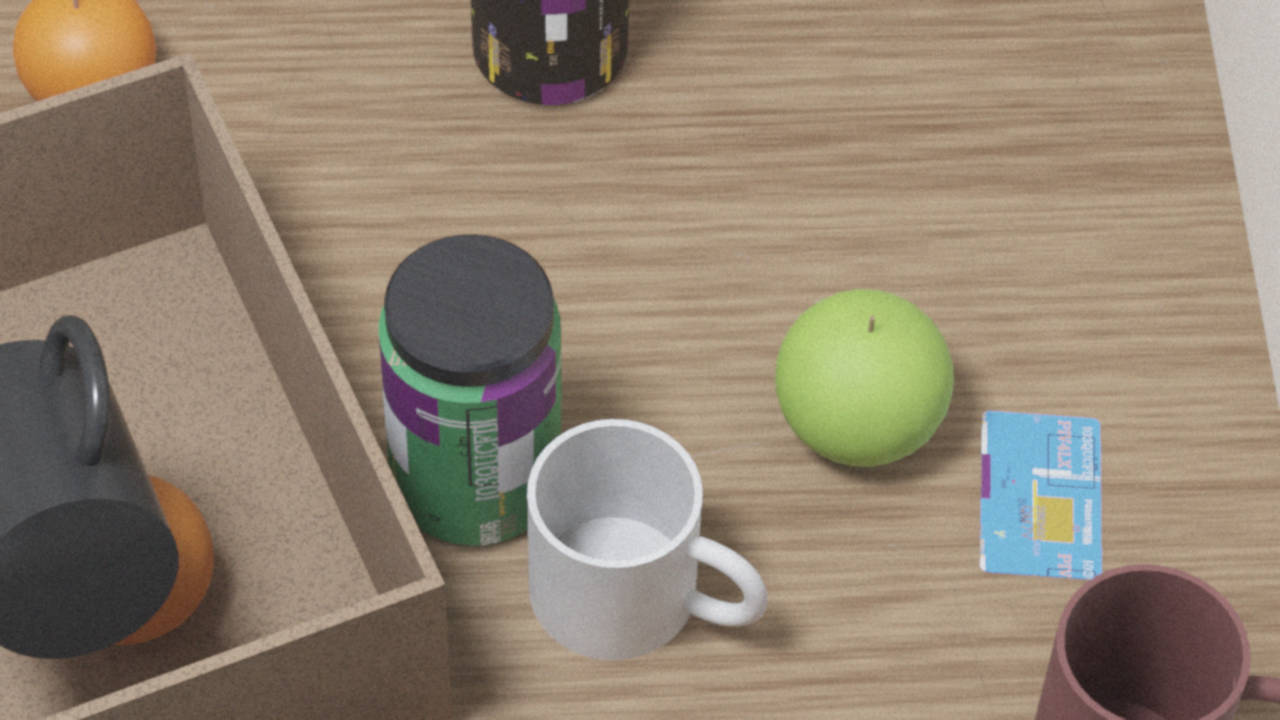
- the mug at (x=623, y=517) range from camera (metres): 1.47
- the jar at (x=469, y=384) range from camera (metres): 1.36
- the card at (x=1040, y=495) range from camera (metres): 1.49
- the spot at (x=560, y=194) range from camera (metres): 1.58
